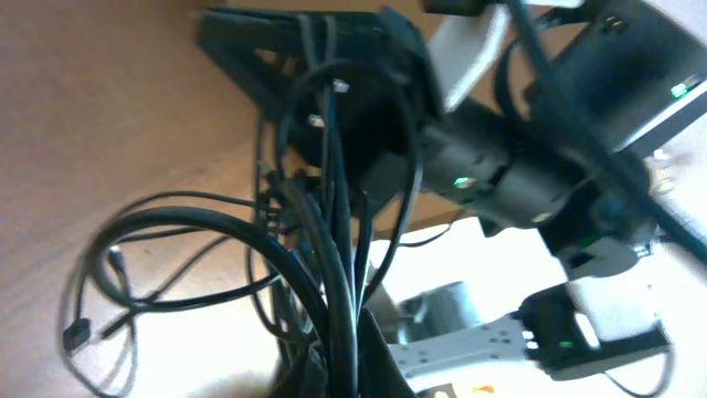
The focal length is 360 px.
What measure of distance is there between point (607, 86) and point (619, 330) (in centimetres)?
30.5

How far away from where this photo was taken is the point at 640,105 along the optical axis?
0.535ft

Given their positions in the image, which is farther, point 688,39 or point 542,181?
point 542,181

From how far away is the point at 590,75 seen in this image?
0.168 metres

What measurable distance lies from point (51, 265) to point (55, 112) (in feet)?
0.513

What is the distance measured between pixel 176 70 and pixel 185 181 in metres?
0.193

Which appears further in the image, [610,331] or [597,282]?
[610,331]

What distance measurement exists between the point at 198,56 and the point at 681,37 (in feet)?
2.173

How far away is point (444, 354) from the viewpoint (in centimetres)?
45.3

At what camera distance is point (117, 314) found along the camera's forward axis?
34.5 cm

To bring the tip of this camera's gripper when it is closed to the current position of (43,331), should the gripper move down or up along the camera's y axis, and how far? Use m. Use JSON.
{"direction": "down", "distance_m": 0.071}

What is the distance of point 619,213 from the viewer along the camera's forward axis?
20.6 cm

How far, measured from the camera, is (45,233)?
309 mm

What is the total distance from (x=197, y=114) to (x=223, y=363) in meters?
0.374

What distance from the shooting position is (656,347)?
34.6 centimetres

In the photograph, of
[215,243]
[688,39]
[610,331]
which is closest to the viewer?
[688,39]

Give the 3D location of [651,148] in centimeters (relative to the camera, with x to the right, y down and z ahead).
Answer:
(16.4, -2.8, 19.6)

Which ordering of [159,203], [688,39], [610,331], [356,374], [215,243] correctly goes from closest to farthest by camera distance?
[356,374], [688,39], [610,331], [159,203], [215,243]

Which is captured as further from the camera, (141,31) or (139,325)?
(141,31)

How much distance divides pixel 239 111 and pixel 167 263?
379 millimetres

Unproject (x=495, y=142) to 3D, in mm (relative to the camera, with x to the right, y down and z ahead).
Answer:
(74, -30, 187)

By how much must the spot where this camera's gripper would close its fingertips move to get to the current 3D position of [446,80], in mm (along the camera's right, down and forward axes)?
(45, -91, 76)

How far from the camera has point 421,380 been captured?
45.4 centimetres

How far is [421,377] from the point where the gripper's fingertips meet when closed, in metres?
0.412

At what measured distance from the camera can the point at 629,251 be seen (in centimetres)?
22.2

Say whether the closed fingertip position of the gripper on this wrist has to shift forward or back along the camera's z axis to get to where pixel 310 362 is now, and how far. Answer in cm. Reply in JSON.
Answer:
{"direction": "back", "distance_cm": 3.0}

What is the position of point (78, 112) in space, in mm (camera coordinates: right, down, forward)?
(-292, -93, 376)
